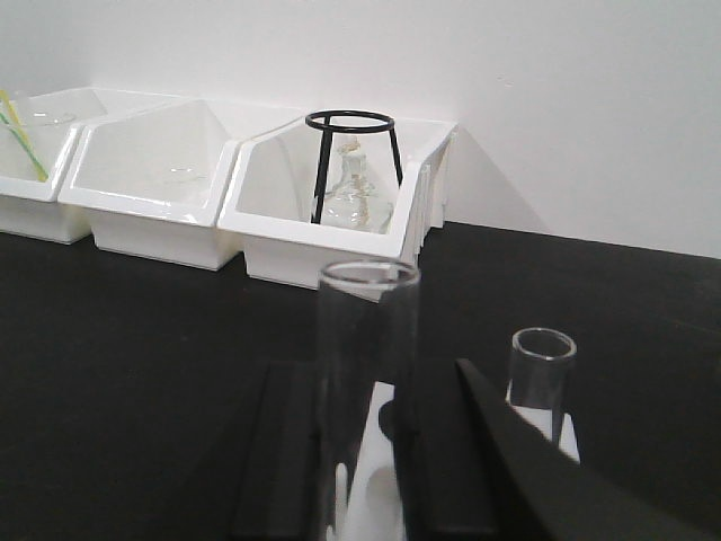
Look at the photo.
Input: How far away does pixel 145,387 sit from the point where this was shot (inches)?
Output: Around 13.8 inches.
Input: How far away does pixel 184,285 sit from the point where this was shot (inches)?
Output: Around 18.7 inches.
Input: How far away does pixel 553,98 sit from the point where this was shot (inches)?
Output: Around 21.9 inches.
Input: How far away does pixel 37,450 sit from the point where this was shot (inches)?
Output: Around 11.8 inches.
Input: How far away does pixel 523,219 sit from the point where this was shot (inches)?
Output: Around 24.1 inches.
